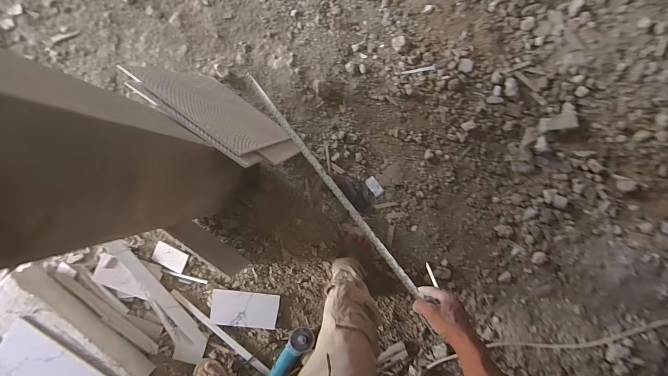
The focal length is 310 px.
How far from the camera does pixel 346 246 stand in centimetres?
117.2

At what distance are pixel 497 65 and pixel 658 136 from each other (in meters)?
0.690

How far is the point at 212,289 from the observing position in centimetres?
116.6

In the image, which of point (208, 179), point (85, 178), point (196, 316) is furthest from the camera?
point (196, 316)

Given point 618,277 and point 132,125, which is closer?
point 132,125

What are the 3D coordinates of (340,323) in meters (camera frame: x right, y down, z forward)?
(0.014, 0.292, 0.660)

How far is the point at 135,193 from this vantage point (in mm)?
559

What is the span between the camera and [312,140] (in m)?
1.175

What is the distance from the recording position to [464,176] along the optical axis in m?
1.194

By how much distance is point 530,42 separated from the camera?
1211 millimetres

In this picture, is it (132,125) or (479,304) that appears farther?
(479,304)

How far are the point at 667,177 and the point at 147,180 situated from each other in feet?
5.950

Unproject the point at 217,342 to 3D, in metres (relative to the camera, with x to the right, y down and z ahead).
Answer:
(-0.454, 0.603, 1.194)

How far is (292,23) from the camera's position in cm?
119.0

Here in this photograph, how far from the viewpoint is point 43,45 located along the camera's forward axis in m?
1.172

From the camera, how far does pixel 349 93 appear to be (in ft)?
3.893

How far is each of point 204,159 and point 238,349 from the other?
0.831 meters

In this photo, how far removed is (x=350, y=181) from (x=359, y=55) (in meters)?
0.491

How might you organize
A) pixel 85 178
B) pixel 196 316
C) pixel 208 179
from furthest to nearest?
pixel 196 316, pixel 208 179, pixel 85 178

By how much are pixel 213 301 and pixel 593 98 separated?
66.68 inches

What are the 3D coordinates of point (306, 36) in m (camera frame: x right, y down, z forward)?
(-0.106, -0.585, 1.185)

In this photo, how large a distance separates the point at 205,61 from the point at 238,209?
581 millimetres

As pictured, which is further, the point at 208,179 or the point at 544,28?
the point at 544,28
